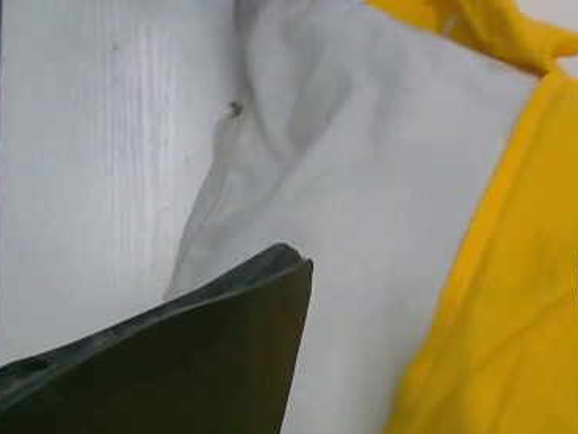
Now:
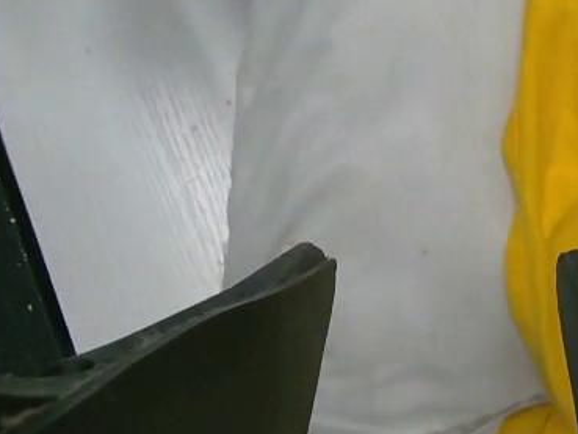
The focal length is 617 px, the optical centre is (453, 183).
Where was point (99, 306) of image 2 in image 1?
[33, 293]
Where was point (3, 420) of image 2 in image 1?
on the gripper
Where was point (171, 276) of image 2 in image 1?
[113, 290]
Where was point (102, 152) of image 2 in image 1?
[91, 150]
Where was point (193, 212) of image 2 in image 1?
[156, 238]
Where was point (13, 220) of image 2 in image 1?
out of view
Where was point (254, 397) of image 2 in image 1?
on the gripper
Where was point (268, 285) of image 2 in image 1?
on the gripper
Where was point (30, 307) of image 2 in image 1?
out of view
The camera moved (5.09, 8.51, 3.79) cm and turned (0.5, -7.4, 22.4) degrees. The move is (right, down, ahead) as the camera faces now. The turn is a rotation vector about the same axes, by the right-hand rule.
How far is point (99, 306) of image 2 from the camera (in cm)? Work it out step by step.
In image 1: (33, 293)
Lens distortion: too large to triangulate
Depth ≈ 38.3 cm
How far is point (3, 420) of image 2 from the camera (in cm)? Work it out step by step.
In image 1: it moves with the camera, so can't triangulate
Depth ≈ 4.4 cm
